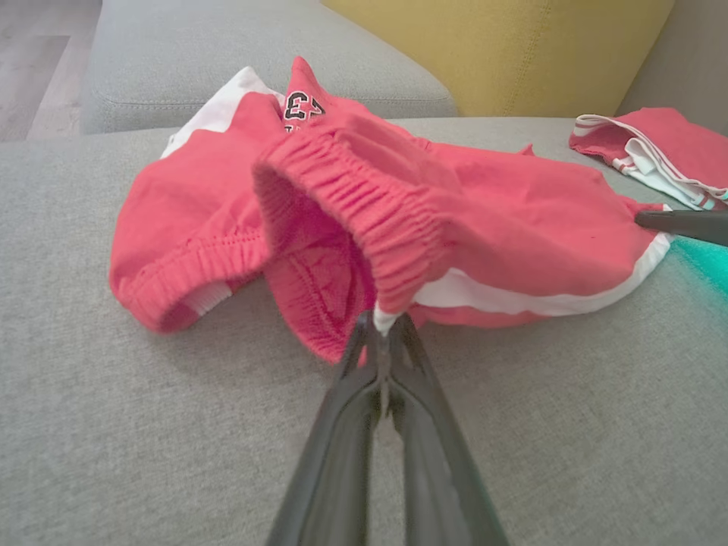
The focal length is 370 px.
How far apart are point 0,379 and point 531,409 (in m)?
0.211

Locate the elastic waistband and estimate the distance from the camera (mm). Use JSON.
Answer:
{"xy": [382, 219], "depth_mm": 86}

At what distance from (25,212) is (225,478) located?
0.197 metres

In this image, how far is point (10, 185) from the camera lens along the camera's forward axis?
0.233 m

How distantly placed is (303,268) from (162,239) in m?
0.066

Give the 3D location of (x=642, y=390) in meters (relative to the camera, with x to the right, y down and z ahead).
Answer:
(0.135, 0.057, 0.168)

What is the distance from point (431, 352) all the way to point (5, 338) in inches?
7.00

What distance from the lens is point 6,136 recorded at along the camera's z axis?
1.007 meters

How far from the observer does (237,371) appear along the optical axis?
0.150 meters

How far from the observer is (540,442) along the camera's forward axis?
14.5cm

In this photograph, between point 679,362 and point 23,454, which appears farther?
point 679,362

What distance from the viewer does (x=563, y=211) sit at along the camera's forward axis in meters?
0.252

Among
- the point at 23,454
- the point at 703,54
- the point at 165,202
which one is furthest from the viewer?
the point at 703,54

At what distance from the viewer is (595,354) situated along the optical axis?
0.586ft

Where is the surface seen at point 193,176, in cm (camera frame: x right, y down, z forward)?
(-8.2, -4.7, 18.4)

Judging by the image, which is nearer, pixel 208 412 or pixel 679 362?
pixel 208 412

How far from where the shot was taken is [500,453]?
0.140m

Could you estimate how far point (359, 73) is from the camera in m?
0.578
